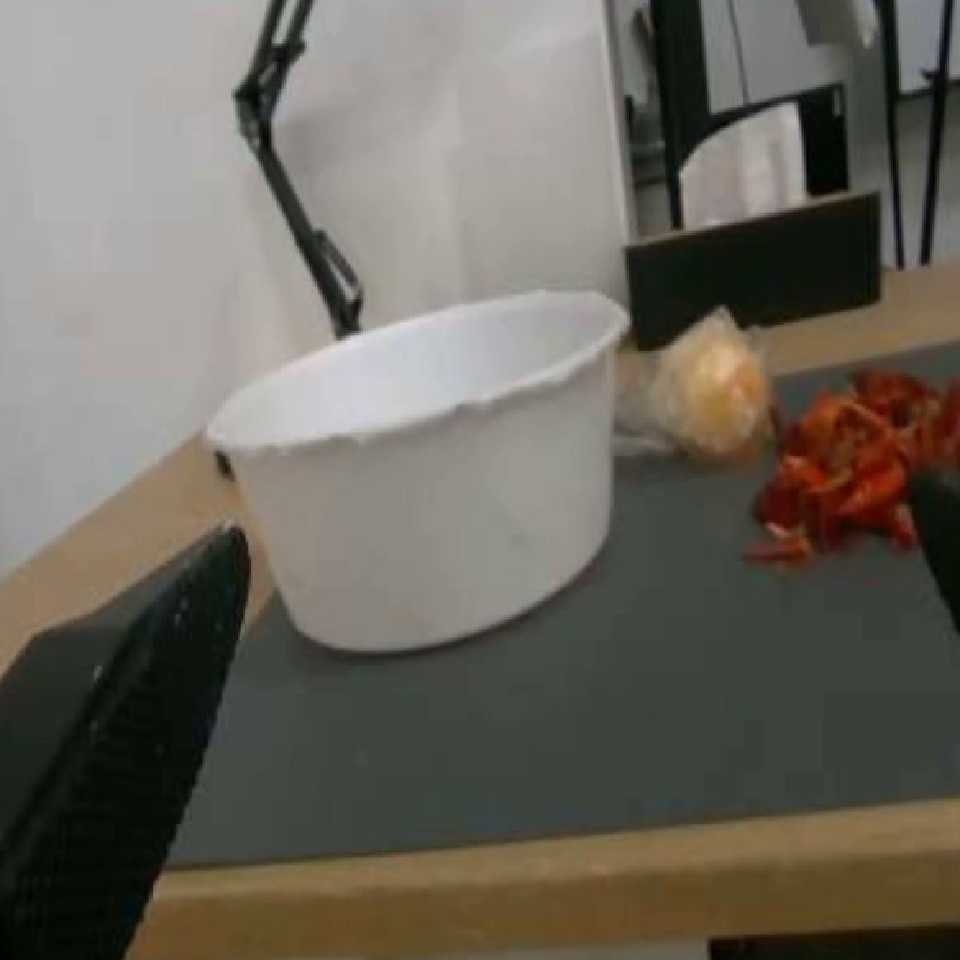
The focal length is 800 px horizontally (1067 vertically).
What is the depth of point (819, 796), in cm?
23.5
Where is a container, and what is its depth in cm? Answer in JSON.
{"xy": [422, 465], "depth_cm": 33.2}
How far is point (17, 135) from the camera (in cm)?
90.1
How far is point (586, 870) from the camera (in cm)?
23.4
